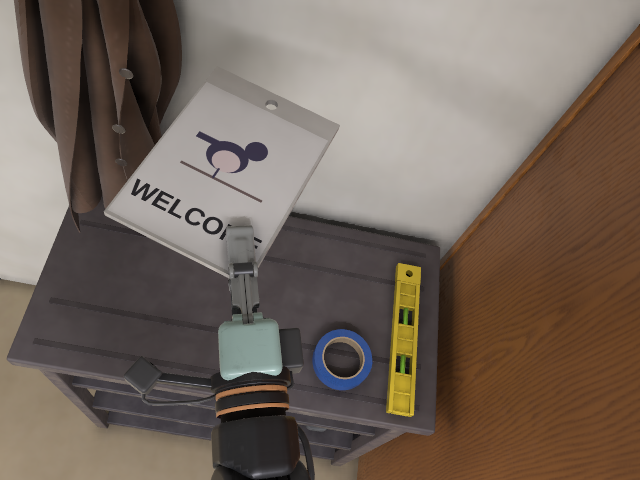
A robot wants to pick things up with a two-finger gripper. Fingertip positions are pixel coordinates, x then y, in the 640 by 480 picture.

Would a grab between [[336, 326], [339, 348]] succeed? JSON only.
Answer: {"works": true}

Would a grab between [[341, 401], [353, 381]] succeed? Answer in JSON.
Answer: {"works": false, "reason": "finger_hits_object"}

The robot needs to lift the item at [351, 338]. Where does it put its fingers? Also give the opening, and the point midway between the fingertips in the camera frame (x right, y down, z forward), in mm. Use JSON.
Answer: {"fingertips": [[314, 339], [331, 352]], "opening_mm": 41, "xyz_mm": [5, 205, 1088]}

